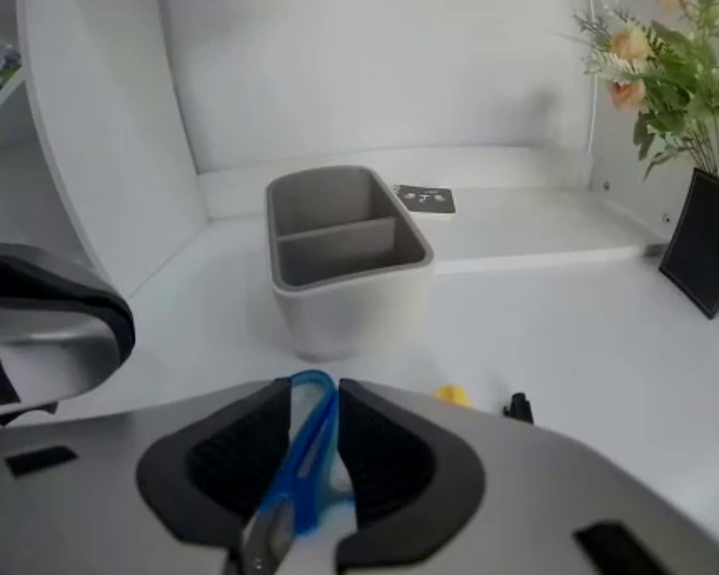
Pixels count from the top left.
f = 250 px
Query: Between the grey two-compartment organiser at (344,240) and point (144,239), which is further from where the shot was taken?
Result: Point (144,239).
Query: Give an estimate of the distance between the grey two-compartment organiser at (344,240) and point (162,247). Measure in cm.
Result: 26.1 centimeters.
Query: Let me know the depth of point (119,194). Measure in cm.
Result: 18.3 centimeters.
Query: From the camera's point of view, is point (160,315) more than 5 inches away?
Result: Yes.
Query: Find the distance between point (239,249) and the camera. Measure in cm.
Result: 28.9 centimeters.
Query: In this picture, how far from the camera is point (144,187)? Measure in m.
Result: 0.220 meters.
